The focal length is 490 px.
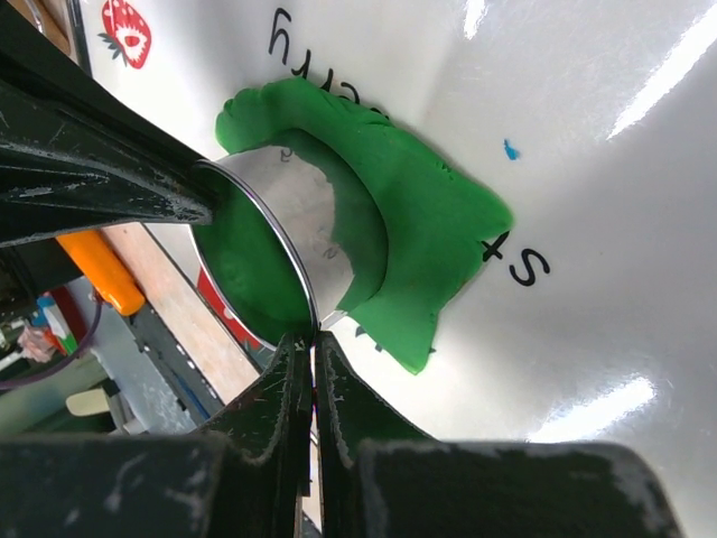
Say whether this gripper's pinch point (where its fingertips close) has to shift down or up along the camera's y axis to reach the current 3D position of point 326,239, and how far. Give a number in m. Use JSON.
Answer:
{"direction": "up", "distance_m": 0.030}

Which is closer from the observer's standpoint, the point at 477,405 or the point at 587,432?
the point at 587,432

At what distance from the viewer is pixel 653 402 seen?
0.11 m

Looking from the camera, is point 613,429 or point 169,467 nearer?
point 169,467

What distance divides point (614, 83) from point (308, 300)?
8.5 cm

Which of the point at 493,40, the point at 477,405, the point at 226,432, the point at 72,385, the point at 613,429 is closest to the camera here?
the point at 226,432

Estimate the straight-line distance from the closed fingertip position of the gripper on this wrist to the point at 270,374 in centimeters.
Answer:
4.6

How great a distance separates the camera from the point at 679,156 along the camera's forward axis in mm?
88

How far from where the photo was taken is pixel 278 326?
16.5 centimetres

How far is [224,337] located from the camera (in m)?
0.32

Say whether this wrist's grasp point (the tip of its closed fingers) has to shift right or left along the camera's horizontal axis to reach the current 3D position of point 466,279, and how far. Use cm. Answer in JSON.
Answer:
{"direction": "right", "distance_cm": 4.3}

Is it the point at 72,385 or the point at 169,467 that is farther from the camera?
the point at 72,385

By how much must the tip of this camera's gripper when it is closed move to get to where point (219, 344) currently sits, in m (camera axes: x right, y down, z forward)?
(-0.087, 0.033, 0.194)

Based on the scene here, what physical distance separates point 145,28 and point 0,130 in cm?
11.8

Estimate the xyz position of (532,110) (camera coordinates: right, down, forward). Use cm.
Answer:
(3.6, -3.3, 10.2)

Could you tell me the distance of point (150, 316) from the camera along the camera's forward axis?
448 millimetres

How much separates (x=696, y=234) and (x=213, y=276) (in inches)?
5.62

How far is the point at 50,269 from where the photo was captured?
0.47 metres

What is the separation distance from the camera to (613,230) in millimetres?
102

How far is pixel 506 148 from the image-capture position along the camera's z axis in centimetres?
11.0

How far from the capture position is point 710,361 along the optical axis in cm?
10.0

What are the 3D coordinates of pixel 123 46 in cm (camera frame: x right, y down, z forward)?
(-11.3, -10.7, 22.6)

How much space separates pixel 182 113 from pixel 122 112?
0.271ft

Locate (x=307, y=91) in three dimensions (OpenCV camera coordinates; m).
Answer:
(-0.015, -0.052, 0.142)

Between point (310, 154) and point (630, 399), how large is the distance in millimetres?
106

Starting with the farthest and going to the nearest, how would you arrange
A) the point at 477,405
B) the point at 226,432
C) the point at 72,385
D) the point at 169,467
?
the point at 72,385 → the point at 477,405 → the point at 226,432 → the point at 169,467

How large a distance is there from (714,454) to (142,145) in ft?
0.54
